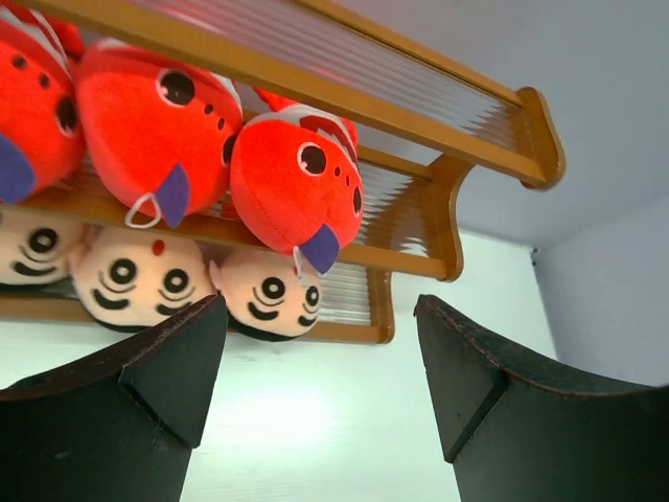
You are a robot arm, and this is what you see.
Quick check: how far is the shelf at (450, 224) from point (58, 252), in centimeters? Tell me briefly. Answer: About 37.7 centimetres.
what depth is point (58, 252) at
Use centimeters. Tell me briefly. Answer: Around 33.1 centimetres.
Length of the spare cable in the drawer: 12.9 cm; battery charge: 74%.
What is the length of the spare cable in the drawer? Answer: 12.9 cm
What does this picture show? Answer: A gripper with two dark fingers faces a wooden rack that holds red plush toys on one level and pale, round-faced plush toys below them.
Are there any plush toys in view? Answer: Yes
Point (485, 124) — depth, in centimeters? Tell me briefly. Answer: Somewhere near 35.0 centimetres.
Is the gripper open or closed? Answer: Open
Which is at less depth: point (164, 297) or the shelf at (450, 224)? Tell me briefly. Answer: Point (164, 297) is nearer.
